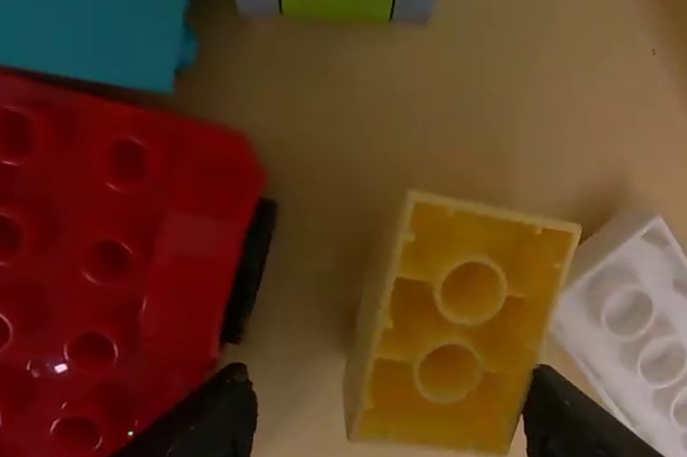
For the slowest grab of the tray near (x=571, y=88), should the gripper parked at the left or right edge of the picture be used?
left
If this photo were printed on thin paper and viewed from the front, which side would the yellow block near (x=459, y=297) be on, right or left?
right
